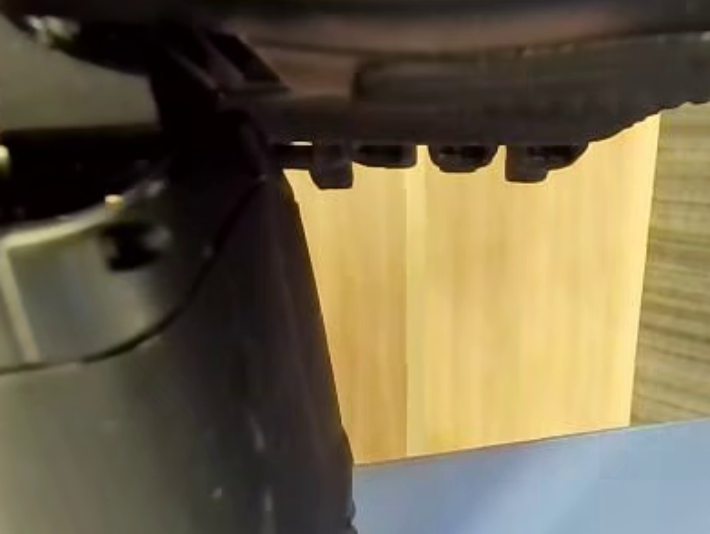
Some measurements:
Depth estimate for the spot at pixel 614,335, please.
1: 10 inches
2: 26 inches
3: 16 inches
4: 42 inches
2

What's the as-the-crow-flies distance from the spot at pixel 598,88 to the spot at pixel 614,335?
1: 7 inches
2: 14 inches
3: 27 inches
3

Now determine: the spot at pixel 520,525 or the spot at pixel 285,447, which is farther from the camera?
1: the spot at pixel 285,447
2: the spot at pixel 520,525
2

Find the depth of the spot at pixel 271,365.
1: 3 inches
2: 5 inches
1

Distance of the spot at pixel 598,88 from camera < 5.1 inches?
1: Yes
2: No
1

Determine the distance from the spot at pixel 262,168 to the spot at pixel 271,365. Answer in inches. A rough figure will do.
1 inch

